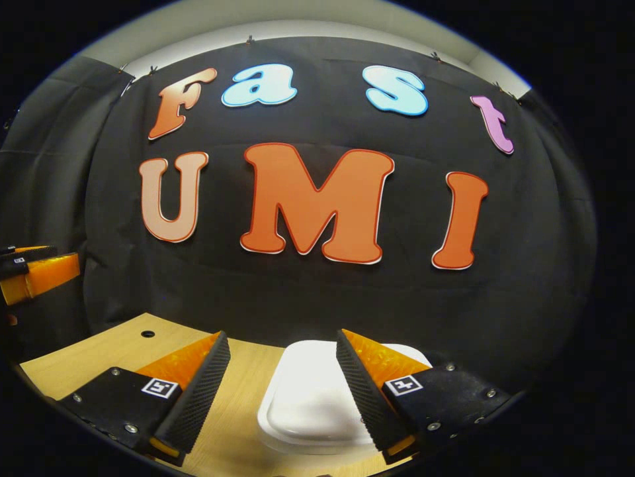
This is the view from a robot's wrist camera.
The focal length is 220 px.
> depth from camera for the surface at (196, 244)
Around 52.0 centimetres.
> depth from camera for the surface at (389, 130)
Around 43.0 centimetres.
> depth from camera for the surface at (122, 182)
Around 48.2 centimetres.
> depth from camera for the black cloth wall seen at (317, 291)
Around 52.5 centimetres.
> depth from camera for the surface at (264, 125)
Around 44.1 centimetres.
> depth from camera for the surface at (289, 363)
Around 24.0 centimetres.
